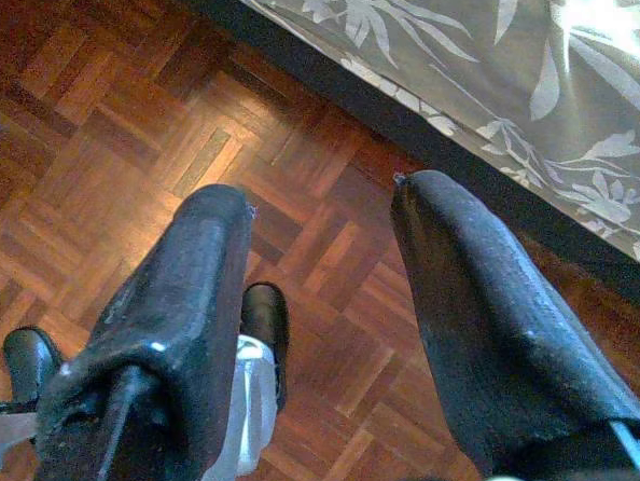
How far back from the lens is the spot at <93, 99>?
25.8 inches
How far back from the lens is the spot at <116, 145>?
25.9 inches
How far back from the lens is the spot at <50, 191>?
25.9 inches
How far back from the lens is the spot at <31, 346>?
24.8 inches
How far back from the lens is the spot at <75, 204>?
26.0 inches
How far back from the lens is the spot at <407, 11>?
11.9 inches
